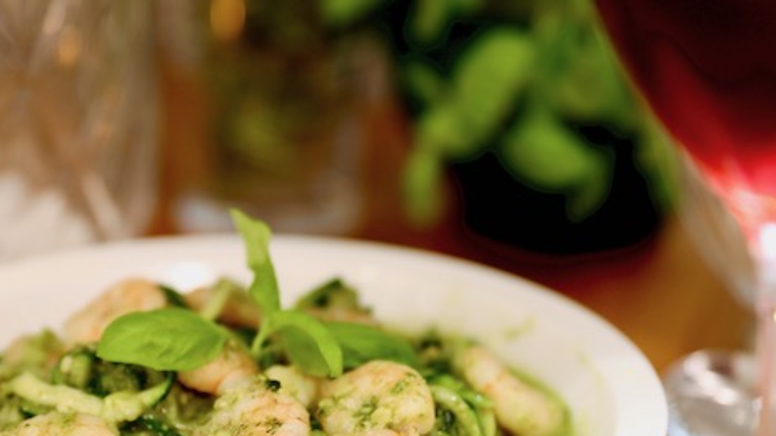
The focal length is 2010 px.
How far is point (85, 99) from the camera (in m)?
0.797
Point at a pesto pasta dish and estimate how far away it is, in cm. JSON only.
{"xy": [229, 433], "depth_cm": 55.3}
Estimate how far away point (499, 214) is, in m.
0.804
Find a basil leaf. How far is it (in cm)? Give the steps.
Location: (162, 339)
Edges: (100, 339), (227, 338)
Size in the image = √((227 - 100)² + (339 - 338)²) = 127 px
Physical size ≈ 3.6 cm
Depth = focal length · physical size / size in the image = 2010 · 3.6 / 127 = 57.0 cm
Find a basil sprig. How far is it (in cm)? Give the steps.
Location: (277, 324)
Edges: (107, 328), (411, 348)
Size in the image = √((411 - 107)² + (348 - 328)²) = 305 px
Physical size ≈ 8.8 cm
Depth = focal length · physical size / size in the image = 2010 · 8.8 / 305 = 58.0 cm
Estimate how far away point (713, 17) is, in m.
0.433
